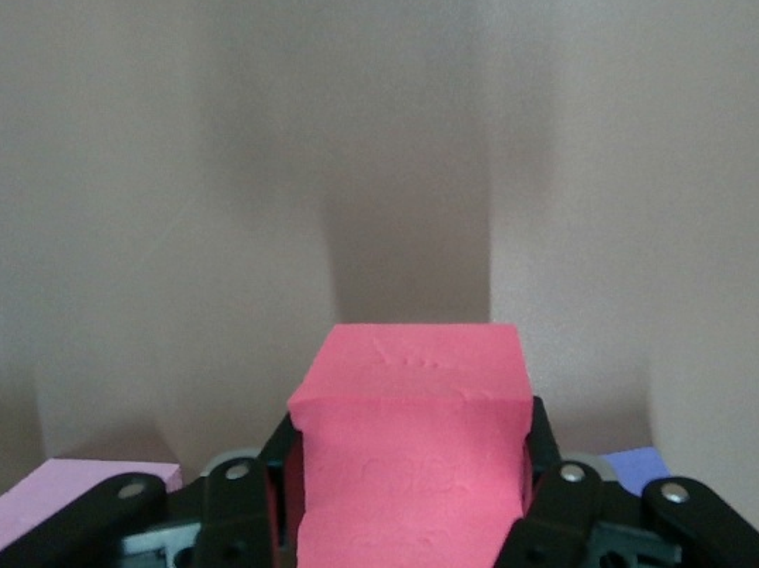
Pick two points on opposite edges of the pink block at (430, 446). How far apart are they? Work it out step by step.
Actual size ≈ 5.2 cm
Opposite edges: (305, 446), (522, 446)
Size in pixels = 522 − 305 = 217 px
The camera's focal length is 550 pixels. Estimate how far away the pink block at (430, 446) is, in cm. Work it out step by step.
Depth = focal length × actual size ÷ size in pixels = 550 × 5.2 ÷ 217 = 13.2 cm
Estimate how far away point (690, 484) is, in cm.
10.7
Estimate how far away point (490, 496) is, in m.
0.132
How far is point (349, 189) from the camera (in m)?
0.233
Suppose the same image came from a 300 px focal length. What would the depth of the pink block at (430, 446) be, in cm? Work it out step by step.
Depth = focal length × actual size ÷ size in pixels = 300 × 5.2 ÷ 217 = 7.2 cm
